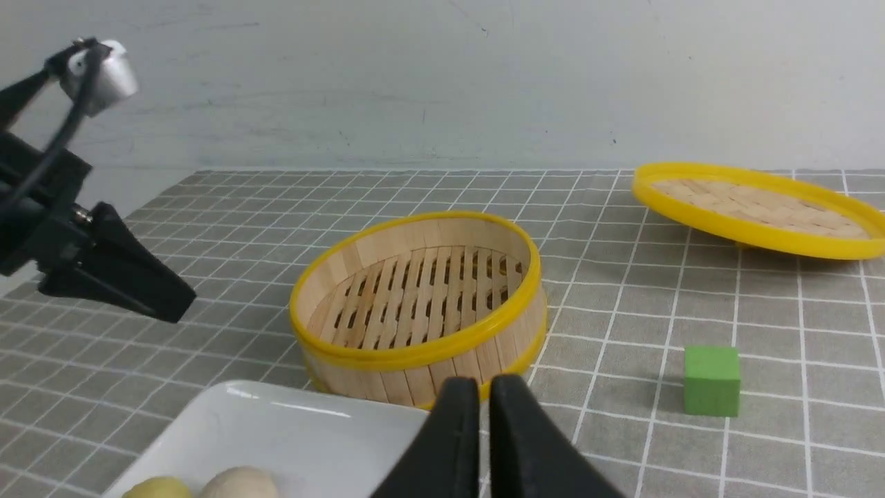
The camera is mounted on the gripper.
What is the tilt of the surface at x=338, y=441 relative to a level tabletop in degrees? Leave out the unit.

11

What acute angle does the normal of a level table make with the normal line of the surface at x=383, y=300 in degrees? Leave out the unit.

1

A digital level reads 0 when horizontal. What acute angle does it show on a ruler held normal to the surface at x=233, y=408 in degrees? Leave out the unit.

59

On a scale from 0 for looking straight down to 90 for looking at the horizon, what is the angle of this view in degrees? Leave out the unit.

61

